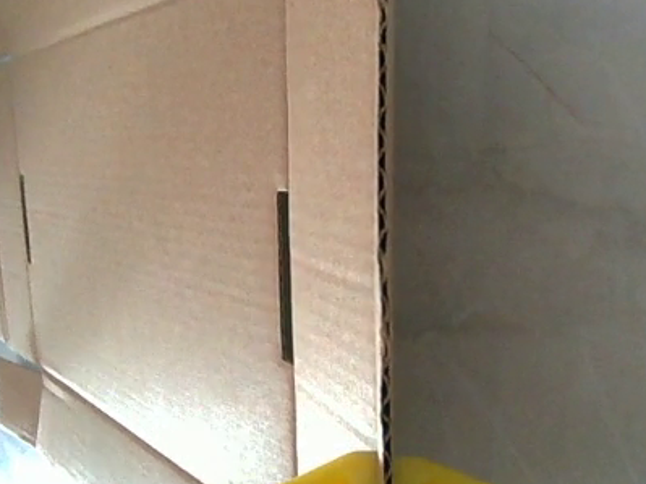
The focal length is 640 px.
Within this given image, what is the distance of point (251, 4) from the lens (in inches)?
6.11

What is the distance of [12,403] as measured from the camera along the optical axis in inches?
13.28

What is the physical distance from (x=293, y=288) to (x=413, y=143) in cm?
4.5

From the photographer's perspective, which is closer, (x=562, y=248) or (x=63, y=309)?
(x=562, y=248)

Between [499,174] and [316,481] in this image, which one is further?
[499,174]

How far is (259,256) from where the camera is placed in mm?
163

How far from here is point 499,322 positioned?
127 millimetres

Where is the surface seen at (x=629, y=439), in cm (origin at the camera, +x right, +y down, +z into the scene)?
(5.5, 3.6, 11.0)

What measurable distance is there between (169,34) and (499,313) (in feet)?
0.40

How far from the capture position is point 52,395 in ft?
0.96

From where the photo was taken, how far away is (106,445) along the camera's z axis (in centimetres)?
25.7

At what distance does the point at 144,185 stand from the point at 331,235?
0.294 feet

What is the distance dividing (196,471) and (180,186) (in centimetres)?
8.9

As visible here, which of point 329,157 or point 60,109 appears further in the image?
point 60,109

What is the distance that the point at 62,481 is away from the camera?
302mm

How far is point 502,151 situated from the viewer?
12.2 centimetres

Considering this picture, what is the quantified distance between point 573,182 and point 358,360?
58mm

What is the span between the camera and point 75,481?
28.8cm

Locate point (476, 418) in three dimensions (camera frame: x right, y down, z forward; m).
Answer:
(0.033, 0.038, 0.134)

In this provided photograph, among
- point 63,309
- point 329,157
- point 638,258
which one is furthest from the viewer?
point 63,309

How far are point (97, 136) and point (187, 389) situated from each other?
0.09 meters

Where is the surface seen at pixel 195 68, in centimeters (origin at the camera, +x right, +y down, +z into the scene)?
(-3.4, -4.7, 17.7)

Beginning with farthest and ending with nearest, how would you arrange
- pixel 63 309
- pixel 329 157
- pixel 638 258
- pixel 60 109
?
pixel 63 309 → pixel 60 109 → pixel 329 157 → pixel 638 258
